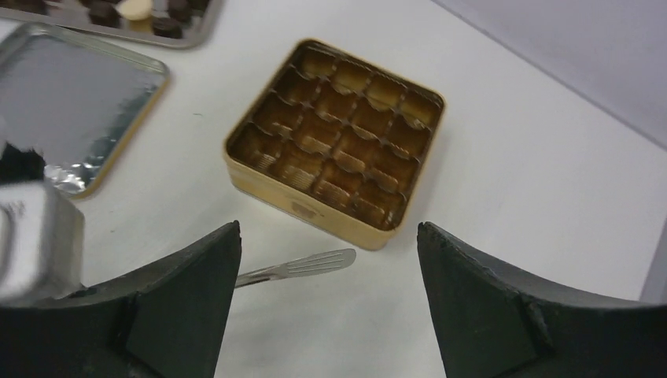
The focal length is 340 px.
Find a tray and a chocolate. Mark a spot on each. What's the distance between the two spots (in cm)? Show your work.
Tray: at (329, 139), depth ≈ 34.6 cm
Chocolate: at (167, 27), depth ≈ 42.0 cm
Gap across the image ≈ 25.2 cm
Depth gap = 42.0 − 34.6 = 7.4 cm
Total distance = √(gap across the image² + depth gap²) = √(25.2² + 7.4²) = 26.3 cm
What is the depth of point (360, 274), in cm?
33.6
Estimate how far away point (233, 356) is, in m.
0.291
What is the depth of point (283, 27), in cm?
46.3
